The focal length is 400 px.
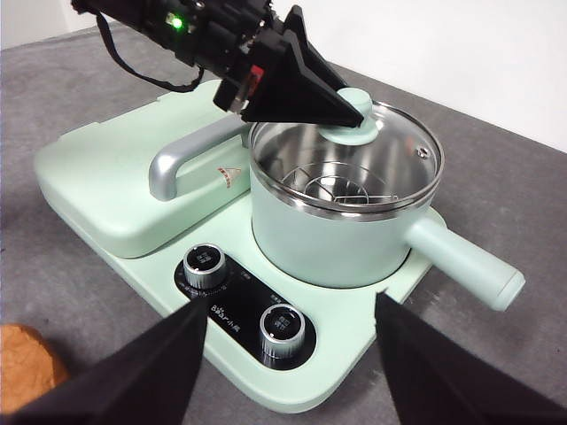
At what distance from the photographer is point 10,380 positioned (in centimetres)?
27.4

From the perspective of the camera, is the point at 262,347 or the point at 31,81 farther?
the point at 31,81

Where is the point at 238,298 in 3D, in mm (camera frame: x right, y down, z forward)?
(-41, 70, 318)

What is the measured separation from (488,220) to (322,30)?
505 millimetres

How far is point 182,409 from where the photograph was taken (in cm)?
10.2

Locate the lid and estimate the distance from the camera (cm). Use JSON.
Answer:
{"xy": [403, 133], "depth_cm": 34.7}

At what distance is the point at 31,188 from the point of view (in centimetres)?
48.2

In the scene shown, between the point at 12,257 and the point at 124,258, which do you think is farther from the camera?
the point at 12,257

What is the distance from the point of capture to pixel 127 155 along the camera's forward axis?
0.392 metres

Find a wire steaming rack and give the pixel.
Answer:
(341, 190)

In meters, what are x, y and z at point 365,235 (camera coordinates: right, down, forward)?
(0.054, 0.017, 0.288)

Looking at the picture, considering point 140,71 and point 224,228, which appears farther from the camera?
point 140,71

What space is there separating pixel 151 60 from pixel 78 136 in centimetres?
40.8

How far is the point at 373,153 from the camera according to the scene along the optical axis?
13.86 inches

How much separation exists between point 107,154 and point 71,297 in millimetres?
140

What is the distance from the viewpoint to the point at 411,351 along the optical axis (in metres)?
0.092

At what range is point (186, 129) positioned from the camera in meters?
0.431

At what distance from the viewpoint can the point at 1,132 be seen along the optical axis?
0.563 m

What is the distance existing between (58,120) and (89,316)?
0.361m
